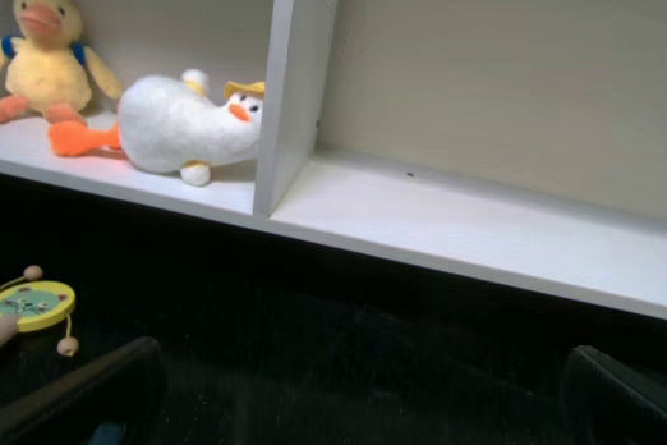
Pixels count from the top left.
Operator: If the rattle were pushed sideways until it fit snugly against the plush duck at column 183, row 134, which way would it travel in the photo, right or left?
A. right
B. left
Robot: A
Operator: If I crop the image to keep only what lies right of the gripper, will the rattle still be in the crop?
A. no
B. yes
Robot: A
